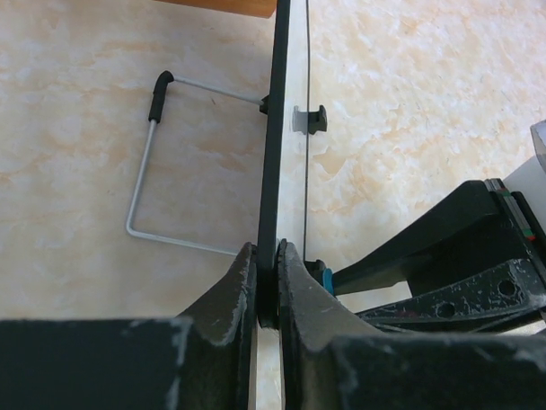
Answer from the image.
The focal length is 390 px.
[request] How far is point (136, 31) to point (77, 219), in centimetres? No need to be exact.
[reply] About 19 centimetres
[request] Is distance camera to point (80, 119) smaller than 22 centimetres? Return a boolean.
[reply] False
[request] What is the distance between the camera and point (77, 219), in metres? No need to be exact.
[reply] About 0.28 metres
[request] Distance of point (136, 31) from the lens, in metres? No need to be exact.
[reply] About 0.36 metres
